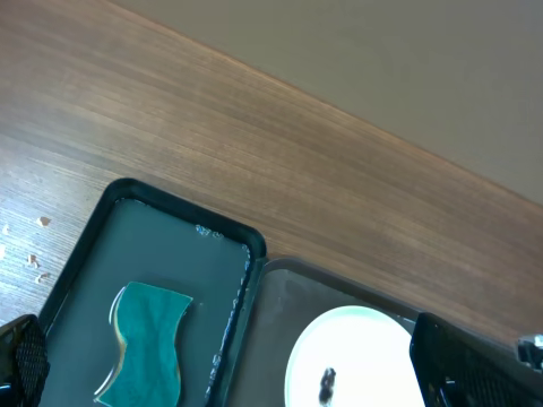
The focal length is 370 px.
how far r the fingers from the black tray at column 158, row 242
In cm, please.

about 33.0 cm

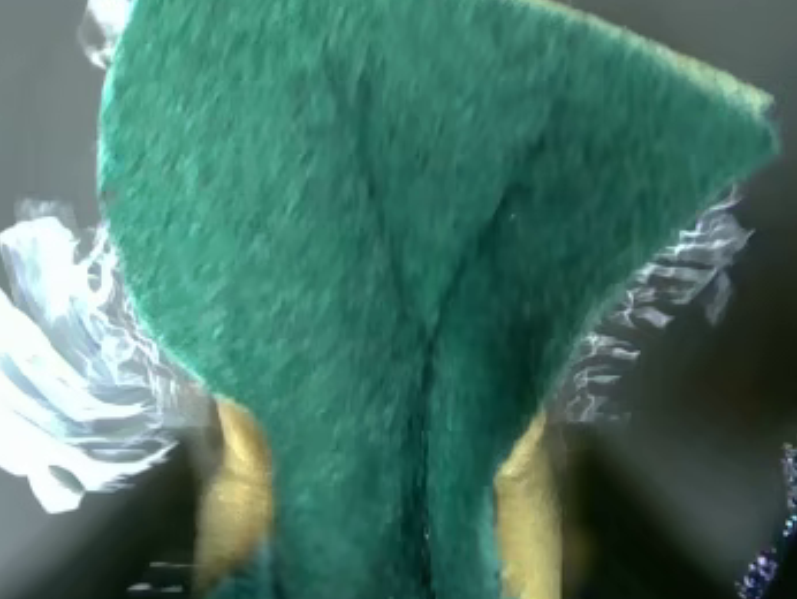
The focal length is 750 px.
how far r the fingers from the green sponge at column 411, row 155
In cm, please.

about 4.2 cm

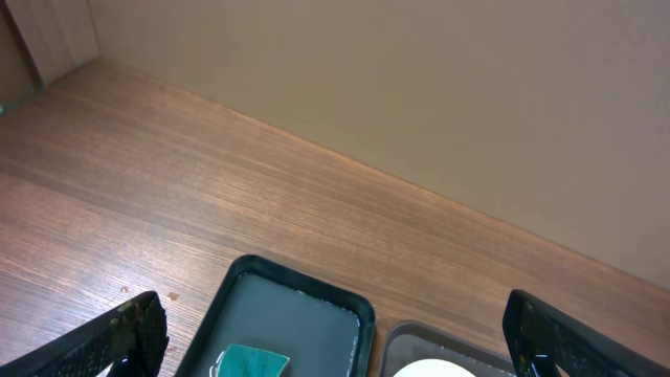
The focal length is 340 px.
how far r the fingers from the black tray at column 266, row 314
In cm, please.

about 35.3 cm

